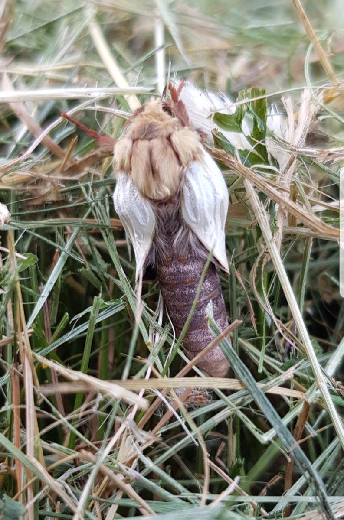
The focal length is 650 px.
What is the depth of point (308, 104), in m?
0.107
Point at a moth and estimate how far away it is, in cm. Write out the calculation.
Location: (176, 216)
Opposite edges: (149, 102), (211, 375)
Span in the image = sqrt((211 - 149)^2 + (375 - 102)^2) = 280 px
Physical span: about 4.0 cm
Distance = focal length * physical span / span in the image = 650 * 4.0 / 280 = 9.3 cm
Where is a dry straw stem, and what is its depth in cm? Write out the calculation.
Location: (171, 385)
Opposite edges: (39, 387), (304, 393)
Span in the image = sqrt((304 - 39)^2 + (393 - 387)^2) = 265 px
Physical span: about 3.7 cm
Distance = focal length * physical span / span in the image = 650 * 3.7 / 265 = 9.1 cm
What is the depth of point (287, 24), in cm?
13.2
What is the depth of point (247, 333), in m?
0.109
